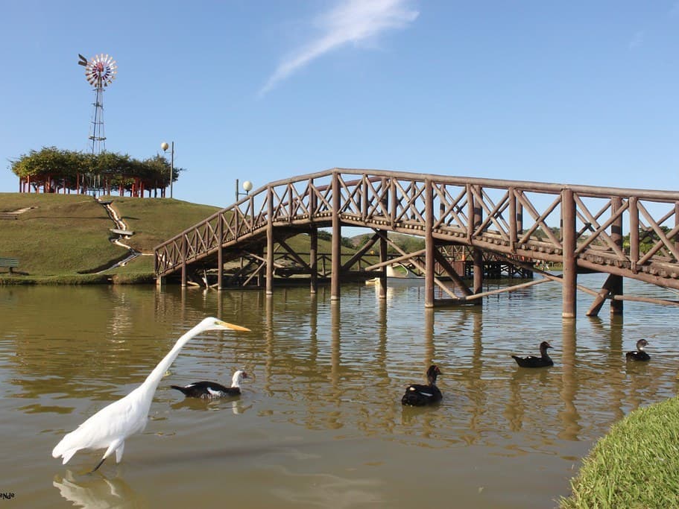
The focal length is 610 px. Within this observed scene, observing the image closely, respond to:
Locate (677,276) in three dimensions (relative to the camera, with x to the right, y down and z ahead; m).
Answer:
(9.23, 0.59, 16.77)

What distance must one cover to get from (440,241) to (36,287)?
92.2ft

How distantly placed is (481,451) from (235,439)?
9.45 ft

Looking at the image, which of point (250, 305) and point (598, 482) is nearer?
point (598, 482)

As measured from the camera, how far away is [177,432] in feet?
24.8

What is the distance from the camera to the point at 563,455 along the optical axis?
6662mm

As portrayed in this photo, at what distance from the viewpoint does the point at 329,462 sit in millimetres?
6468

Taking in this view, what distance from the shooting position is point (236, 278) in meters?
43.1

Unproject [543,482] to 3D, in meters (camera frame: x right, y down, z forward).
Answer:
(1.96, 2.19, 5.90)

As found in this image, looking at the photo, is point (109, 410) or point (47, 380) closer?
point (109, 410)

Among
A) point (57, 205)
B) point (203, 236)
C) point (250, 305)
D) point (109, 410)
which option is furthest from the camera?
point (57, 205)

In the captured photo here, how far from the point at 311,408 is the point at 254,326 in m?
10.8

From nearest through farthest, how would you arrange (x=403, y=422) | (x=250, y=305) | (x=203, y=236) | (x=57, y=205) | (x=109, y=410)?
(x=109, y=410) < (x=403, y=422) < (x=250, y=305) < (x=203, y=236) < (x=57, y=205)

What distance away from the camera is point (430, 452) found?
22.3ft

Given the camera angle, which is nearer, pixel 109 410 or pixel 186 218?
pixel 109 410

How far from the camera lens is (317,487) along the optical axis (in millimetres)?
5803

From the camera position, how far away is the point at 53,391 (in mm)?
9602

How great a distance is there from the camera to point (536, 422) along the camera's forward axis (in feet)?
26.2

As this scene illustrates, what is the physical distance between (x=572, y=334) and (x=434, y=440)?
1118cm

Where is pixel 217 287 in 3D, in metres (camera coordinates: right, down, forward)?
(-8.41, 2.26, 41.95)

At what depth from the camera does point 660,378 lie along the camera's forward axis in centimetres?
1086

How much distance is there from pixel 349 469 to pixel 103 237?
60.6 metres

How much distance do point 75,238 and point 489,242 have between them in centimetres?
4897
